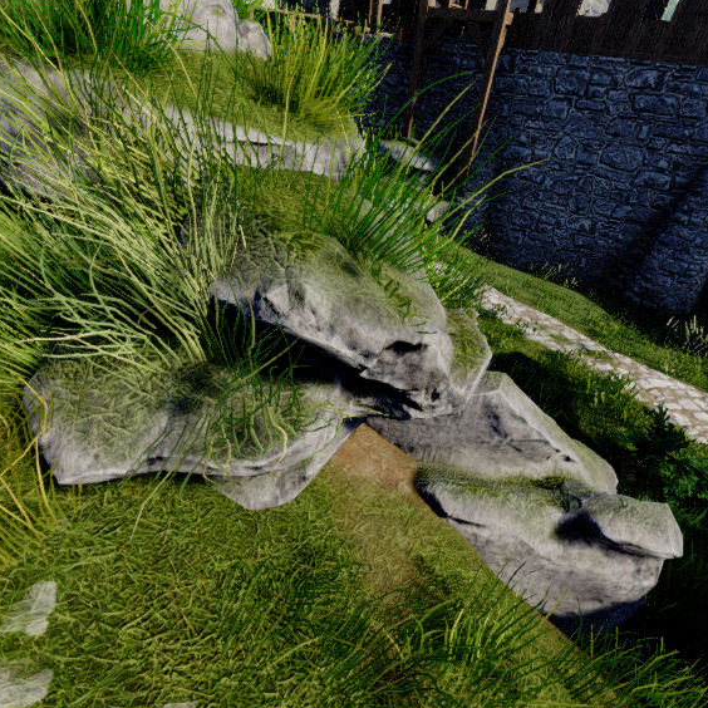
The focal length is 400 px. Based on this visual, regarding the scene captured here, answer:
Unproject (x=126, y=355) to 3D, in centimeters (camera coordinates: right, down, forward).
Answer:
(-111, 1, 196)

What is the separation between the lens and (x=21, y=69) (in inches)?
98.1

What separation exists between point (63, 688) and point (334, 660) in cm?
101

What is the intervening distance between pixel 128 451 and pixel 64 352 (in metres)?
0.68

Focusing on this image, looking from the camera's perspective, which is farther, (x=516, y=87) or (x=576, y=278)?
(x=576, y=278)

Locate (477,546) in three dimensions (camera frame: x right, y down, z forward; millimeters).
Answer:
(920, 1436, 2973)

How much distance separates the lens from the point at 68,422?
183 cm

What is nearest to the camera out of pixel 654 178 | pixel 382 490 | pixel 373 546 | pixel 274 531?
pixel 274 531

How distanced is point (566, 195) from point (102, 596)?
761 inches

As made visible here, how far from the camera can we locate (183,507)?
2038 millimetres

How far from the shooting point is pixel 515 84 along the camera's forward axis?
15712mm

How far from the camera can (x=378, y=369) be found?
6.67 ft

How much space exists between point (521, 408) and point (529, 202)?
1719cm

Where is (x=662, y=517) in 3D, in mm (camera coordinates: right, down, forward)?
(2216, 1180, 2870)

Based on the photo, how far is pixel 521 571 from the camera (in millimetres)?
3048

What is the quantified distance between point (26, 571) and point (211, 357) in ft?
3.65

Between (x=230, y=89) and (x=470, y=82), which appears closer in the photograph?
(x=230, y=89)

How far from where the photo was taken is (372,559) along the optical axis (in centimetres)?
226

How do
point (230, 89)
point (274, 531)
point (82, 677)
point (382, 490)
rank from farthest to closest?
point (230, 89) > point (382, 490) > point (274, 531) > point (82, 677)

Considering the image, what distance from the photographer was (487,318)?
973 centimetres

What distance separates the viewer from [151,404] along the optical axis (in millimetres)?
1871

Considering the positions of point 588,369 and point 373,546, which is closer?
point 373,546

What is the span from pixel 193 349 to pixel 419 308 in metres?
1.17
